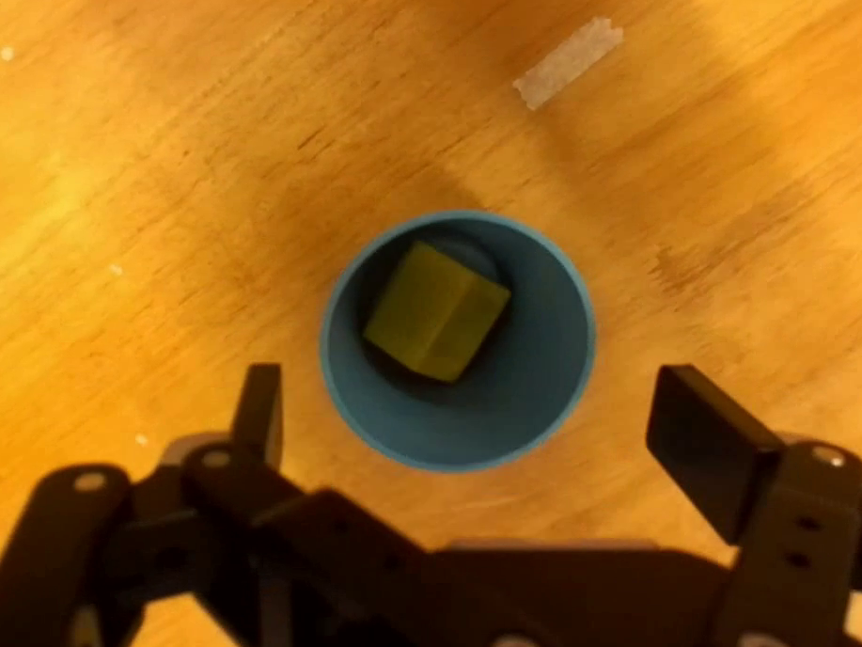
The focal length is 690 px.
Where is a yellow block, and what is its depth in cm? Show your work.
Position in the image: (436, 311)
Endpoints: (404, 368), (464, 265)
Span in pixels = sqrt((464 - 404)^2 + (368 - 265)^2) = 119 px
True span: about 4.2 cm
Distance from the camera = focal length * true span / span in pixels = 690 * 4.2 / 119 = 24.4 cm
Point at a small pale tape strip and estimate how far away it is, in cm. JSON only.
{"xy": [569, 61], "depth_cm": 25.4}
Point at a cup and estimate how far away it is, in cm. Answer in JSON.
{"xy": [539, 364], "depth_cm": 22.2}
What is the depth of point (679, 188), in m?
0.26
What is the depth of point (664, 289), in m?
0.27
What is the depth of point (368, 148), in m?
0.26
